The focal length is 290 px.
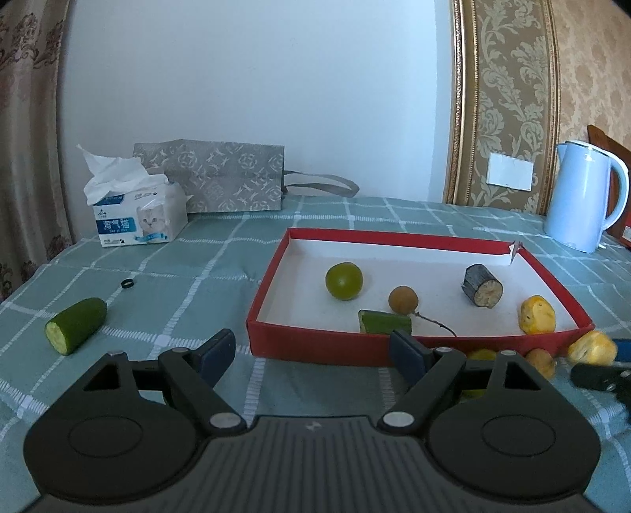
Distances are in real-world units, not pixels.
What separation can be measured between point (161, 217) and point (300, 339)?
0.299 meters

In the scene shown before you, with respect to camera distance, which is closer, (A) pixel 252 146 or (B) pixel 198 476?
(B) pixel 198 476

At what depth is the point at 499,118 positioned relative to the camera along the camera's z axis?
0.626m

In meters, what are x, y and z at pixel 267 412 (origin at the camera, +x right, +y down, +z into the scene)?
(-0.029, 0.094, 0.167)

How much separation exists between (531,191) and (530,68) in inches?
15.41

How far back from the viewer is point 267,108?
713 millimetres

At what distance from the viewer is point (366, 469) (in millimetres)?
45

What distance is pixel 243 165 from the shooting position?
491mm

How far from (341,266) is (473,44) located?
29.57 inches

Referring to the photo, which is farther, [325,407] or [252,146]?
[252,146]

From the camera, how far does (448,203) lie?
66.5 cm

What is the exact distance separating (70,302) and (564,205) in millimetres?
865

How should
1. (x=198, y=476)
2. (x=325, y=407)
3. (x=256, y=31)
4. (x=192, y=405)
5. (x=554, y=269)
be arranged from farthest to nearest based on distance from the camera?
(x=256, y=31)
(x=554, y=269)
(x=325, y=407)
(x=192, y=405)
(x=198, y=476)

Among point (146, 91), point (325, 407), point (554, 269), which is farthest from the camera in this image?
point (146, 91)

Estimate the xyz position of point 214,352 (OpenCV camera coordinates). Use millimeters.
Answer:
(-40, 36, 111)

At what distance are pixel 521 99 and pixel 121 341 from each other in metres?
1.012

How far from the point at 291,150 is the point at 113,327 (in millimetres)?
665

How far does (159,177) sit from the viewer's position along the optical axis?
383 mm

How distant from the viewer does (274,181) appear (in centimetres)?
51.0

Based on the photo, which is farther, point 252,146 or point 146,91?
point 146,91

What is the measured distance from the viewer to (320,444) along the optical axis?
0.173ft

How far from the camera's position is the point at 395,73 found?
0.668 m

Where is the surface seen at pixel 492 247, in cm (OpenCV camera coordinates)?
(24.4, -2.2, 35.0)
